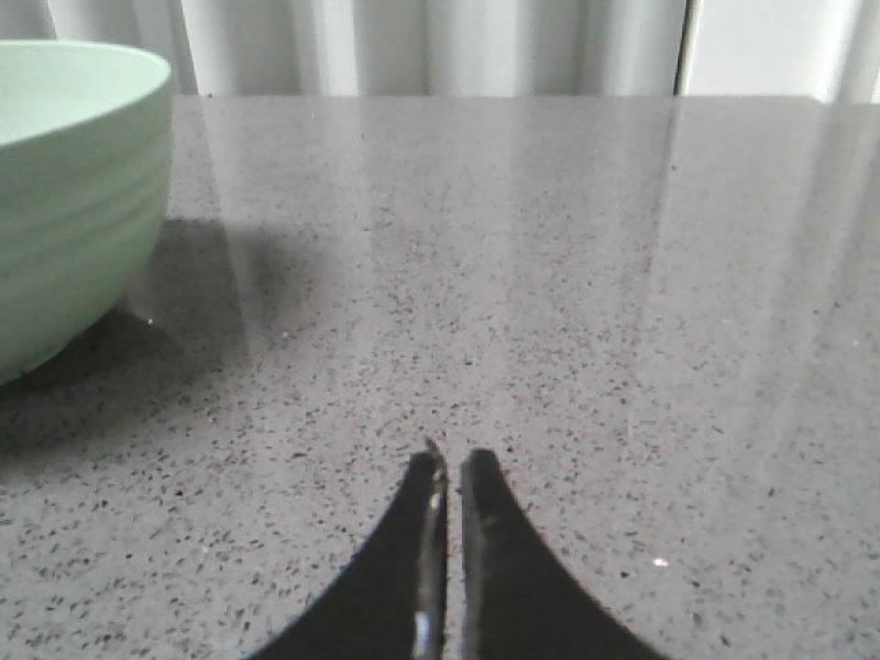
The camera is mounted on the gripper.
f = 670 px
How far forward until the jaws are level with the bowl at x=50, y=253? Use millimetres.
Roughly 96mm

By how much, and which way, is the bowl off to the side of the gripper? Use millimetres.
115mm to the left

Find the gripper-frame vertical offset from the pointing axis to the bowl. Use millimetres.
18mm up

